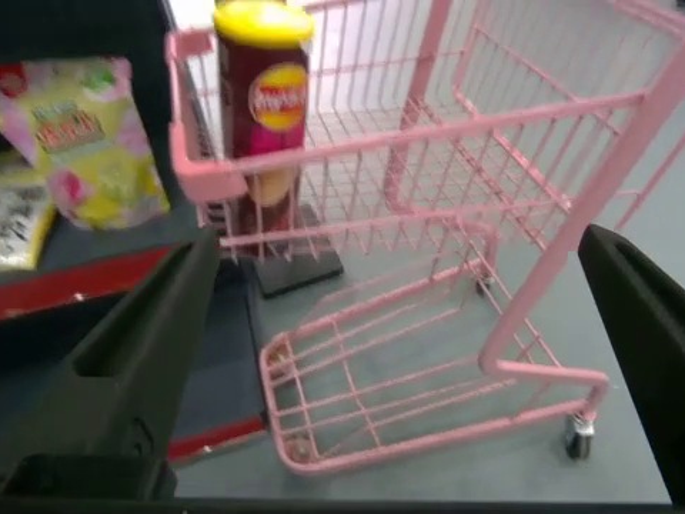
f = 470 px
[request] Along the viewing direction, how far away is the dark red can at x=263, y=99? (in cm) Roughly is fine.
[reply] 33 cm.
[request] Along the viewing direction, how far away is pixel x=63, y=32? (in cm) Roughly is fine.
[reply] 68 cm.
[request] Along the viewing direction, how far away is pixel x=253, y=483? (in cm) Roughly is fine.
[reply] 87 cm.
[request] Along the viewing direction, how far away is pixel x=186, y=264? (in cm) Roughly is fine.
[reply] 10 cm.
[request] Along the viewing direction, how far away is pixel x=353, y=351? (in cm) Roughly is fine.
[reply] 98 cm.
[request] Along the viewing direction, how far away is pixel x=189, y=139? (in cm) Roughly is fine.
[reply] 41 cm.
